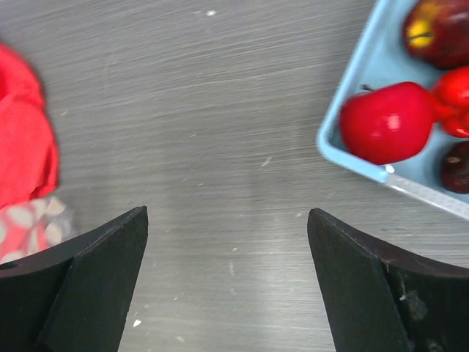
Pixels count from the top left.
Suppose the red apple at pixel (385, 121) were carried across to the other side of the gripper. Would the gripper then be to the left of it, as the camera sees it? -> no
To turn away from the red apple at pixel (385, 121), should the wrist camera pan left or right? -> left
